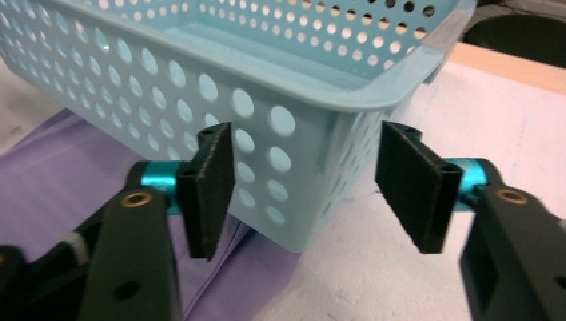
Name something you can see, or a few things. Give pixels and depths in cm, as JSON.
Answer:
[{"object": "basket", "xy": [280, 94], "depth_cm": 8.5}, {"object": "cloth", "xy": [80, 161], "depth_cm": 22.2}]

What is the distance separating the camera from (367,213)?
0.19 metres

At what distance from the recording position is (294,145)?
3.58 inches

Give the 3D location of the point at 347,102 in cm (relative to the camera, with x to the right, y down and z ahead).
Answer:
(1.7, -1.5, 7.7)

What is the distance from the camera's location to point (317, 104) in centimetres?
7.7

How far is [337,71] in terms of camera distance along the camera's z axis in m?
0.28

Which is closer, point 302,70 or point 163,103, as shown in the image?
point 163,103

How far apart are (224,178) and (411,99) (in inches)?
8.58

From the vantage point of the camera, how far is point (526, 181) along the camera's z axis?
0.653ft

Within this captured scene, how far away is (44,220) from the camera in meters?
0.19

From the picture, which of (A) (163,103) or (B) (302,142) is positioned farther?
(A) (163,103)

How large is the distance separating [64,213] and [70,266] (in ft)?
0.54

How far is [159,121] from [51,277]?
9.1 cm

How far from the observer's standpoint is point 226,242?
17.2 centimetres

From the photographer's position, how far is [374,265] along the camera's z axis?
0.548 ft

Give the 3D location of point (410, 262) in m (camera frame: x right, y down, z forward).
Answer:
(0.074, 0.059, 0.167)

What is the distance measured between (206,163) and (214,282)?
11.1 cm

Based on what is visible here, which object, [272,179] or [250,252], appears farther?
[250,252]
